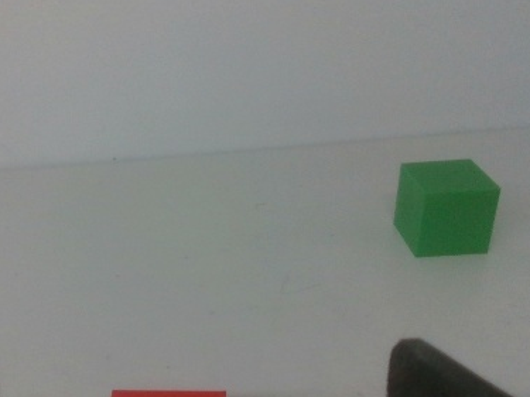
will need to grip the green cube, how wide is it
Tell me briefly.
Something like 2.7 inches.
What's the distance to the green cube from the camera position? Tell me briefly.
Roughly 17.1 inches.
